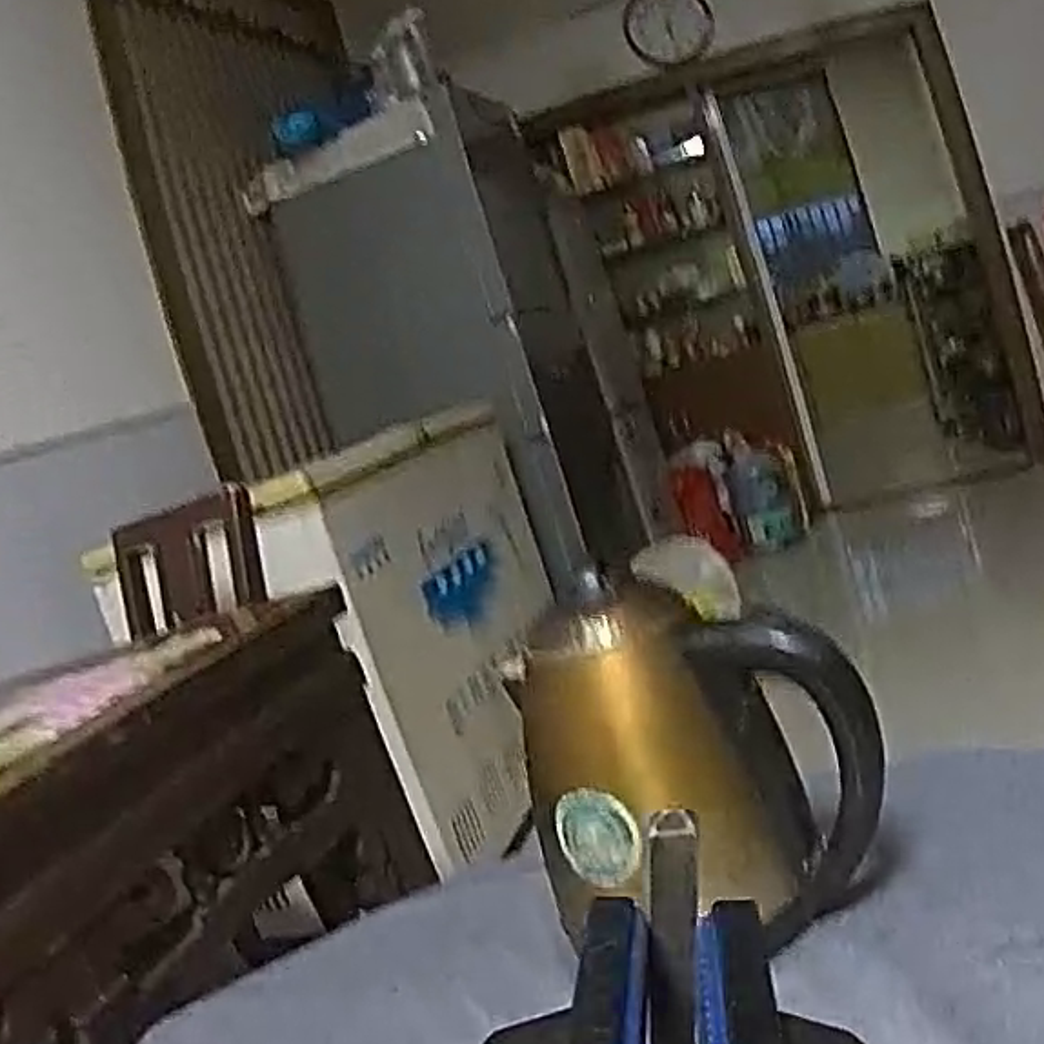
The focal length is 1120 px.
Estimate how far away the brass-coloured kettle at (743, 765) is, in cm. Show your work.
Actual size ~ 19.2 cm
Edge pixels: (527, 754), (883, 773)
Size in the image = sqrt((883 - 527)**2 + (773 - 754)**2) = 357 px
Depth = focal length * actual size / size in the image = 1120 * 19.2 / 357 = 60.2 cm
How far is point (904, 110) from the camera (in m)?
4.321
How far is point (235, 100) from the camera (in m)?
2.954
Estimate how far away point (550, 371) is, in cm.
314.4
